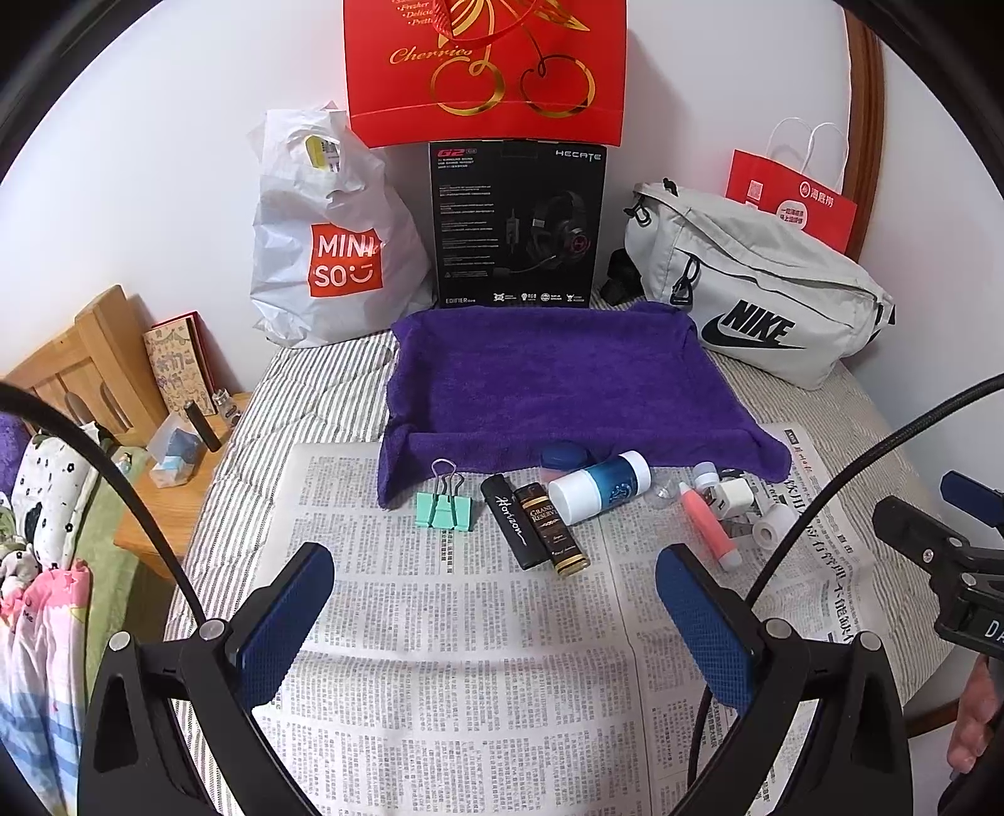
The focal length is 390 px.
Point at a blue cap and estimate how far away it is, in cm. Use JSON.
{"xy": [566, 457], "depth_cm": 29.0}
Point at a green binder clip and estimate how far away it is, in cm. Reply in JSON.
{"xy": [437, 511], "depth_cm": 28.2}
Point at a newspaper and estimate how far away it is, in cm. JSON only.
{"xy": [451, 678], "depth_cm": 20.4}
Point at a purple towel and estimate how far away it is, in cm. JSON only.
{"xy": [486, 386], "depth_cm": 38.9}
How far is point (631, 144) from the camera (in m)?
0.415
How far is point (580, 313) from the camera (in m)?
0.438
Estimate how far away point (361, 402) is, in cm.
38.6
